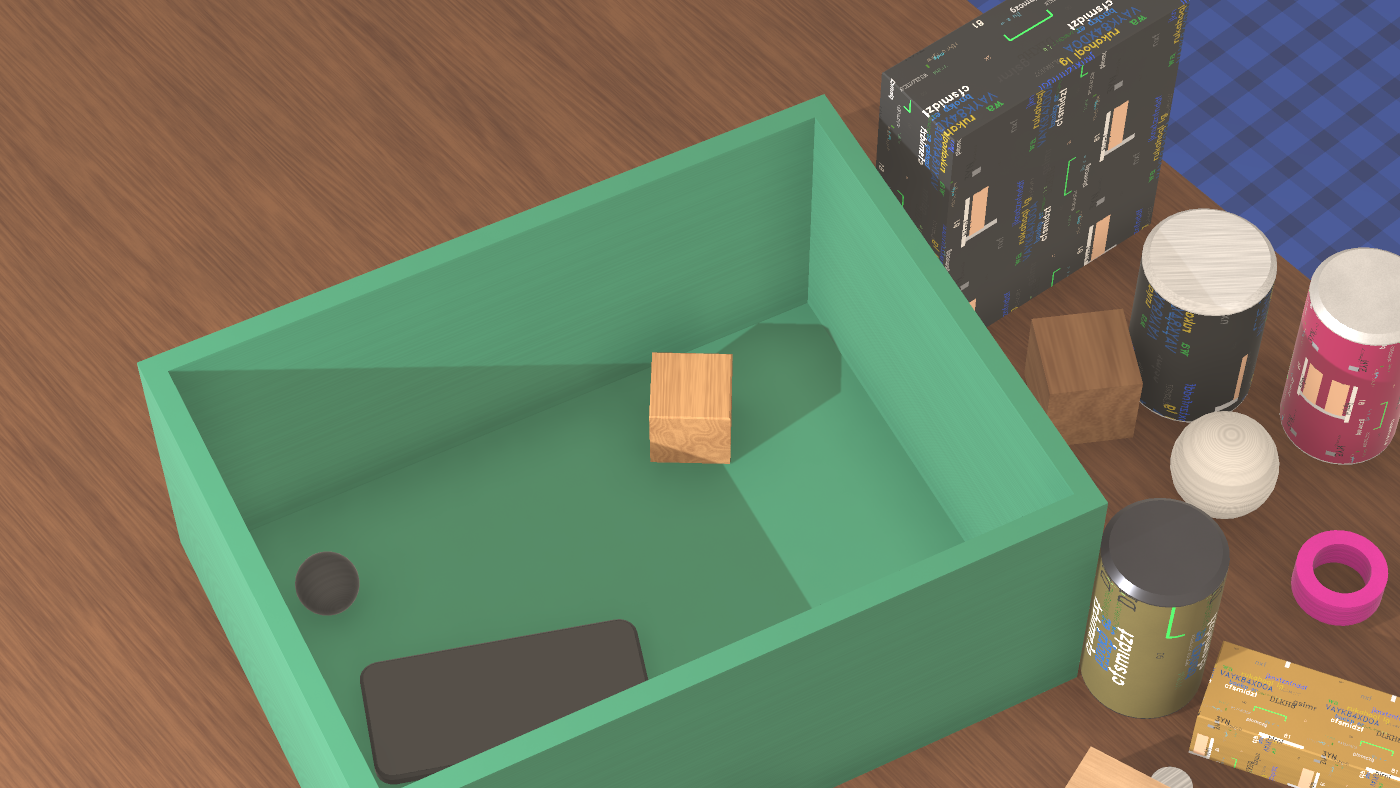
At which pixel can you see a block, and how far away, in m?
[1085, 375], 1.811 m

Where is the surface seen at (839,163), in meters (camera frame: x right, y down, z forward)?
(0.075, -0.124, 1.759)

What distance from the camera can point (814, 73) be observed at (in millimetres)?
2010

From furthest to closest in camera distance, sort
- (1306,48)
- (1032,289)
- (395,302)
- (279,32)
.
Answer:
(1306,48)
(279,32)
(1032,289)
(395,302)

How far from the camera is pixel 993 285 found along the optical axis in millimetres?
1864

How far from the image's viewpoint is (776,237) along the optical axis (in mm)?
1837

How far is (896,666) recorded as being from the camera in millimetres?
1648

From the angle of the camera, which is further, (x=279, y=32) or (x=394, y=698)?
(x=279, y=32)

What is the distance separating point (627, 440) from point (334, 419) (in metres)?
0.176

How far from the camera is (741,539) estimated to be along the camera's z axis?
5.931ft

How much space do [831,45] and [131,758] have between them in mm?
633

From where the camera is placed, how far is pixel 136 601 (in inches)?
70.43

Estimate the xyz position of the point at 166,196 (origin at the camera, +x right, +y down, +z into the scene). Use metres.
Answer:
(-0.320, -0.119, 1.955)

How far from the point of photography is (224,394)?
5.600ft

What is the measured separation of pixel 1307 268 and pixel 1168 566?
1373 millimetres

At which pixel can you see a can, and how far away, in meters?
[1153,607], 1.649 meters

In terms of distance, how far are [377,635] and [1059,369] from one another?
40.5 cm

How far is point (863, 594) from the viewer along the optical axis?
1590mm

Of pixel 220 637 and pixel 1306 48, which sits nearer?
pixel 220 637
